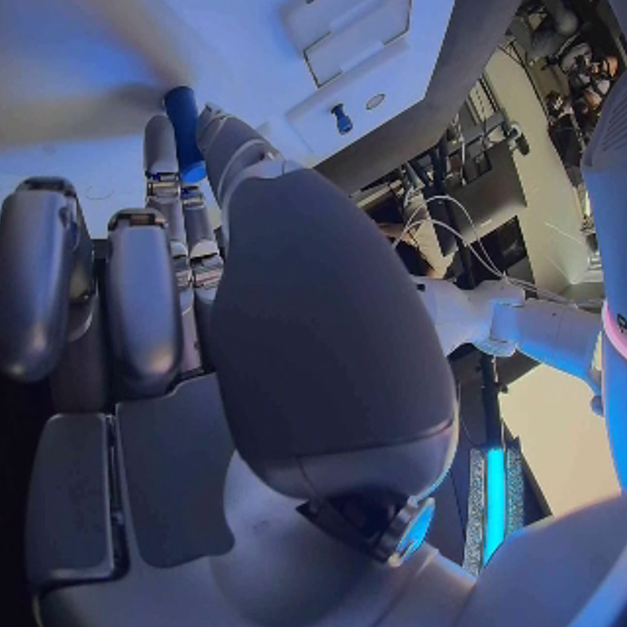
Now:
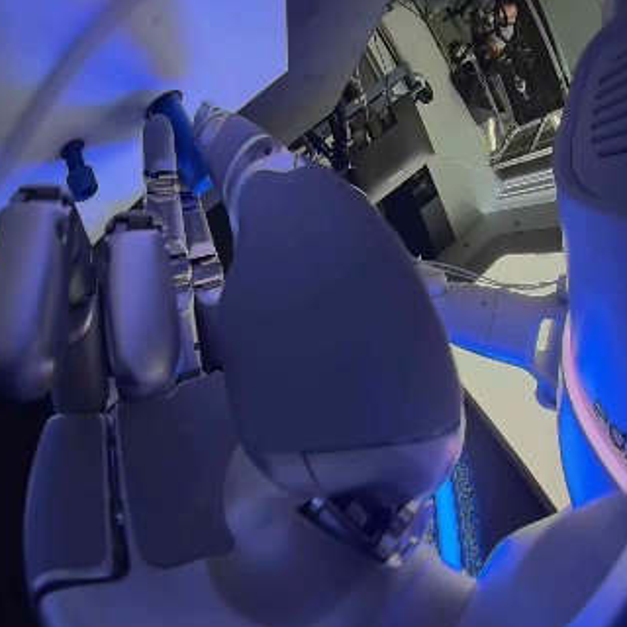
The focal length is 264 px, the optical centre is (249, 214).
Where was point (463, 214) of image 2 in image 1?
[550, 280]
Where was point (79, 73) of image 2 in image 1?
[365, 72]
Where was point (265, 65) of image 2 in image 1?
[415, 93]
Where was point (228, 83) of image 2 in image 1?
[397, 99]
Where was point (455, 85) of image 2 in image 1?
[552, 139]
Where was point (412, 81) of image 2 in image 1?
[509, 129]
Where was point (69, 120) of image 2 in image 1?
[347, 92]
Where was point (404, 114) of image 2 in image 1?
[499, 161]
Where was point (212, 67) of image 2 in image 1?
[397, 88]
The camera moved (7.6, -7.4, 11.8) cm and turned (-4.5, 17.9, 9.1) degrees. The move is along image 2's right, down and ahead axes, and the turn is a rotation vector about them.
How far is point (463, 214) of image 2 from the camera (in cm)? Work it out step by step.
In image 1: (550, 280)
Lens distortion: too large to triangulate
Depth by eye ≈ 258.9 cm
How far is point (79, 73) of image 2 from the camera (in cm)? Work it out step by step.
In image 1: (365, 72)
Lens distortion: too large to triangulate
Depth by eye ≈ 7.7 cm
